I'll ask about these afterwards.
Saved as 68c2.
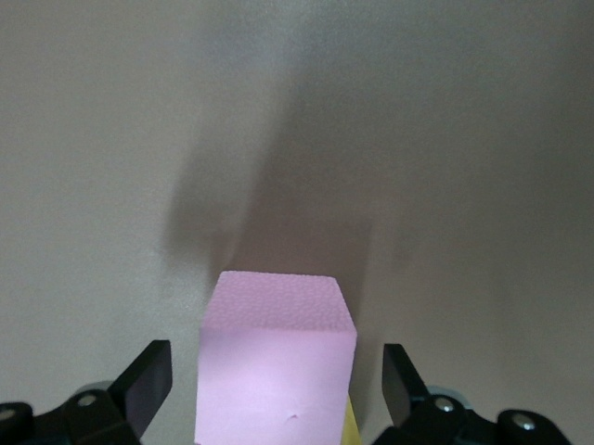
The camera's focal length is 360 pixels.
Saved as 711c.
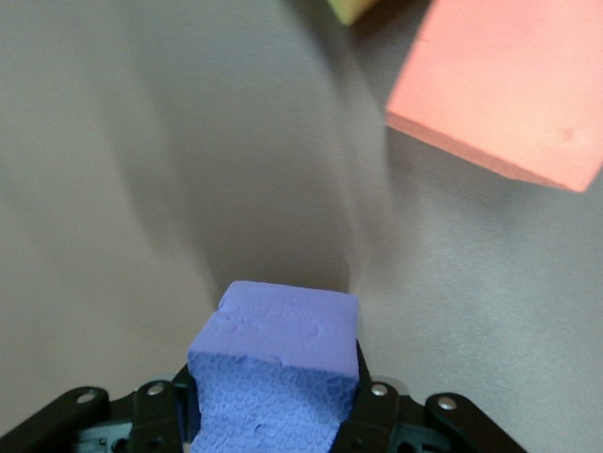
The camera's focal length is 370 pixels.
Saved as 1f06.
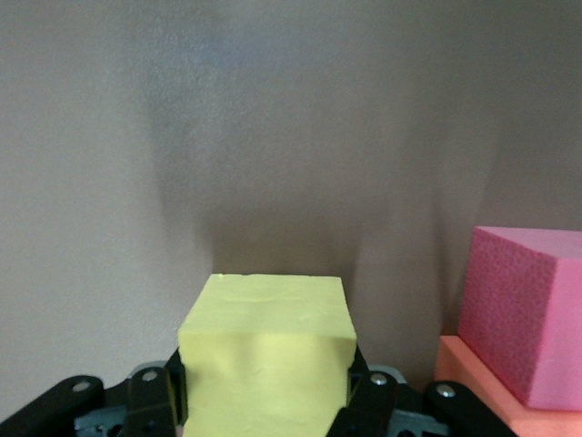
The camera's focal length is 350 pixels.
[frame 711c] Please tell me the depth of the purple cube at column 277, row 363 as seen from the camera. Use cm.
By my estimate, the purple cube at column 277, row 363 is 11.7 cm from the camera.
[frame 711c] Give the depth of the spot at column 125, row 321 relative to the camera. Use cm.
Looking through the camera, the spot at column 125, row 321 is about 21.4 cm away.
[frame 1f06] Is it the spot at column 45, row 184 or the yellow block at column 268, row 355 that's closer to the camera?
Comparing how far the spot at column 45, row 184 and the yellow block at column 268, row 355 are from the camera, the nearer is the yellow block at column 268, row 355.
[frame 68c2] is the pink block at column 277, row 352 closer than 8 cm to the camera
Nope
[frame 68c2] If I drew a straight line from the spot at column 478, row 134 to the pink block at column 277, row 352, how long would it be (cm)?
A straight line from the spot at column 478, row 134 to the pink block at column 277, row 352 would be 14.5 cm long.
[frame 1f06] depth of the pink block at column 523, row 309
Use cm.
The pink block at column 523, row 309 sits 13.9 cm from the camera.
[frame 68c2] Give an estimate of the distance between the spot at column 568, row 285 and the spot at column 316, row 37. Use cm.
Measured in 3D, the distance from the spot at column 568, row 285 to the spot at column 316, row 37 is 19.3 cm.
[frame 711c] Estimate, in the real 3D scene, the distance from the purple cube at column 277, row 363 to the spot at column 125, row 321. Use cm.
distance from the purple cube at column 277, row 363 to the spot at column 125, row 321 is roughly 13.8 cm
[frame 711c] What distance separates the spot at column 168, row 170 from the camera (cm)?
The distance between the lens and the spot at column 168, row 170 is 18.7 cm.
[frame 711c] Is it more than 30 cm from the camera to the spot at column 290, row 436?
Nope
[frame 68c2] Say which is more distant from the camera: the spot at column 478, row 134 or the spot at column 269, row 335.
When the spot at column 478, row 134 and the spot at column 269, row 335 are compared by camera distance, the farther is the spot at column 478, row 134.
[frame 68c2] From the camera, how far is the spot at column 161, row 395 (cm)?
The depth of the spot at column 161, row 395 is 14.1 cm.
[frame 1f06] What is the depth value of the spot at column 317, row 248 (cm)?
The photo places the spot at column 317, row 248 at a depth of 17.7 cm.
